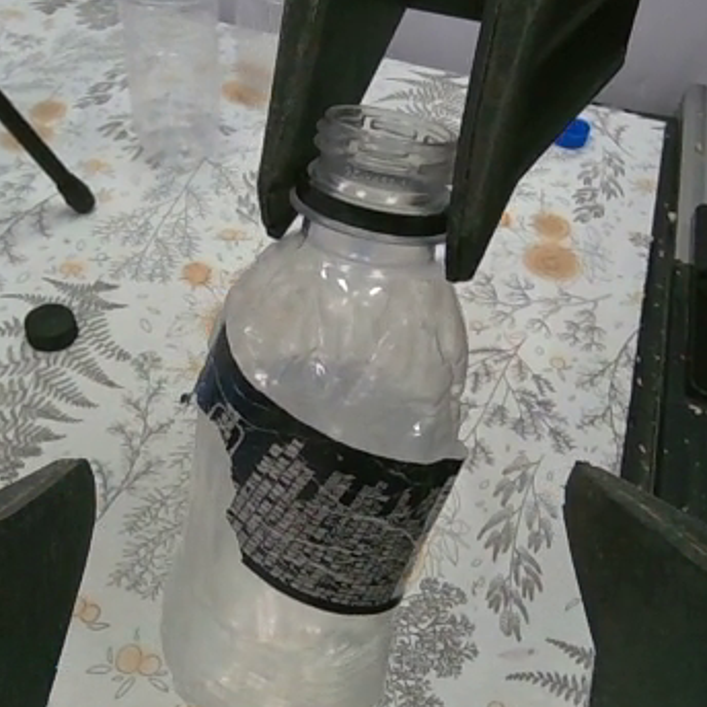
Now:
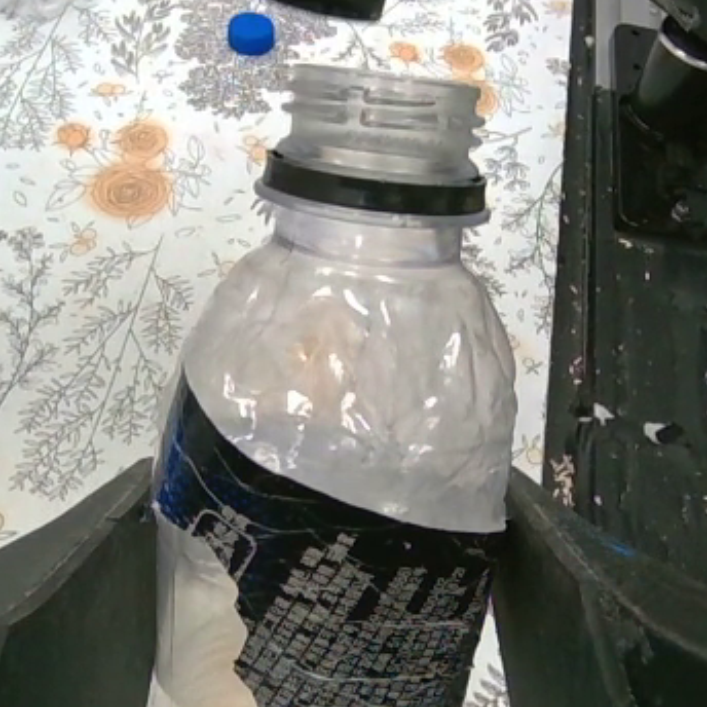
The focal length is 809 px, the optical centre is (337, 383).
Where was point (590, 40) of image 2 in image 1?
[673, 216]
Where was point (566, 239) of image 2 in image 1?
[638, 400]
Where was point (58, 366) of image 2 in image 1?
[162, 478]
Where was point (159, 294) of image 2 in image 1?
hidden
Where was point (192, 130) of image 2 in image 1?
hidden
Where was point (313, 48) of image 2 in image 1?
hidden
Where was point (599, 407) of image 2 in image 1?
hidden
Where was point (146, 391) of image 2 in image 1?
hidden
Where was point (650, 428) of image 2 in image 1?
out of view
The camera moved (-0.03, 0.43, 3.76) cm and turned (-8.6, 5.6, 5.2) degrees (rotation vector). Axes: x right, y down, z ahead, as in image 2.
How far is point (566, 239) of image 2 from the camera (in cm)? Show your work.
In image 1: (638, 400)
Lens distortion: small
Corrected for the turn = (638, 400) rotated by (8.6, -5.6, -5.2) degrees = (548, 256)
Parallax in x = 548 - 566 = -18 px
Pixels from centre = 548 - 337 = 211 px
Depth = (focal length * move right - pixels from centre * move ahead) / parallax = (809 * (-0.03) - 211 * 3.76) / (-18) = (-24.27 - 793.36) / (-18) = -817.63 / (-18) = 45.4 cm
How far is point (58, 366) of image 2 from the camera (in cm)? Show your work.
In image 1: (162, 478)
Lens distortion: small
Corrected for the turn = (162, 478) rotated by (8.6, -5.6, -5.2) degrees = (83, 376)
Parallax in x = 83 - 58 = 25 px
Pixels from centre = 83 - 337 = -254 px
Depth = (focal length * move right - pixels from centre * move ahead) / parallax = (809 * (-0.03) - (-254) * 3.76) / 25 = (-24.27 - (-955.04)) / 25 = 930.77 / 25 = 37.2 cm
